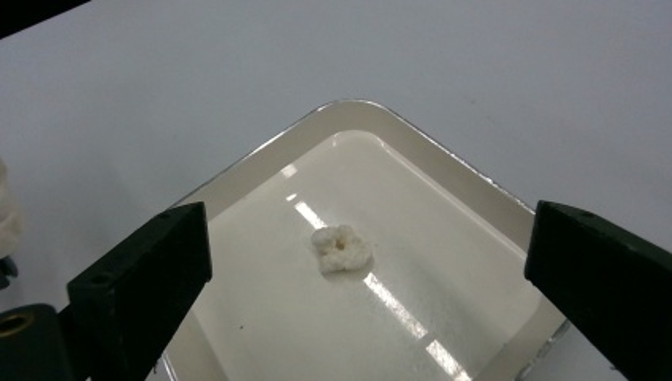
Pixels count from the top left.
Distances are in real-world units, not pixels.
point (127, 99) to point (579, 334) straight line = 30.6 centimetres.
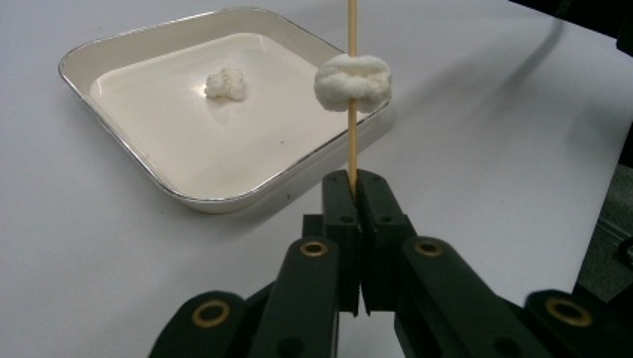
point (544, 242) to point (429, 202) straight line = 6.0 centimetres.
